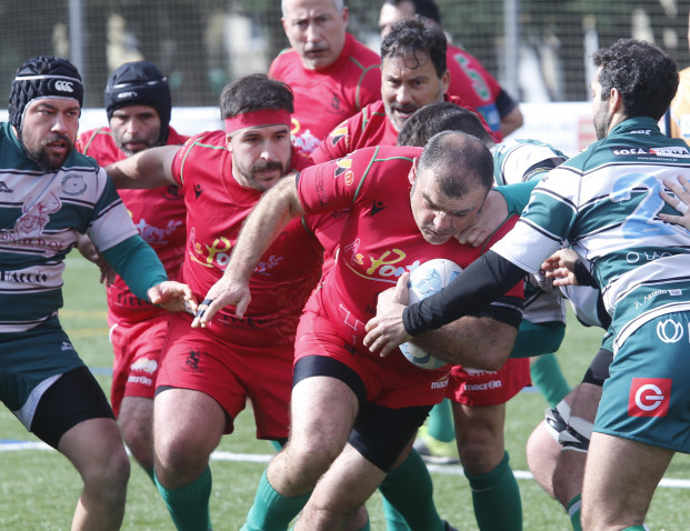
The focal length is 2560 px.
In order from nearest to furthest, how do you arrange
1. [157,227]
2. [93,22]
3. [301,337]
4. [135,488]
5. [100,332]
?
[301,337] → [157,227] → [135,488] → [100,332] → [93,22]

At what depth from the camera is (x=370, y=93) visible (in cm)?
1310

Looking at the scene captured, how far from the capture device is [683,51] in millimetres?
44186

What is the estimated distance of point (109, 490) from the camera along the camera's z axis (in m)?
9.70

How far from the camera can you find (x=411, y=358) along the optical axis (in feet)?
29.4

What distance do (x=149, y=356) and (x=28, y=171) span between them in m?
1.96

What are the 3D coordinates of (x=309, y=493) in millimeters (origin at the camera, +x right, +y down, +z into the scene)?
(-128, 823, 9218)

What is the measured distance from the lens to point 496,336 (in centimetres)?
888

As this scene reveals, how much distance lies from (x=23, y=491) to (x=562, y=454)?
6.41m

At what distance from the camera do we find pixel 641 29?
46.3m

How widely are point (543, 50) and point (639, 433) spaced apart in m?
33.3

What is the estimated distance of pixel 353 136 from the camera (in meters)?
11.3

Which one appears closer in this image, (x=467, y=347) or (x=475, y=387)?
(x=467, y=347)

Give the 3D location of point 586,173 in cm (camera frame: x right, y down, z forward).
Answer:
(75, -29, 802)

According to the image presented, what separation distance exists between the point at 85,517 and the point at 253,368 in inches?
50.2

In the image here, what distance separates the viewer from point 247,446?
17.7 meters

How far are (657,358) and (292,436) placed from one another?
66.7 inches

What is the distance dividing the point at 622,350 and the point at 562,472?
4.91ft

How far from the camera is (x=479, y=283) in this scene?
8.10 metres

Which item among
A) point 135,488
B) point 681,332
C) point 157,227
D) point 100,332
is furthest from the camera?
point 100,332

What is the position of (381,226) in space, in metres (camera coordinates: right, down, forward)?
(0.13, -0.14, 9.24)

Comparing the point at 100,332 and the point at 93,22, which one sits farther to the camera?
the point at 93,22

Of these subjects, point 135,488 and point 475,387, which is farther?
point 135,488
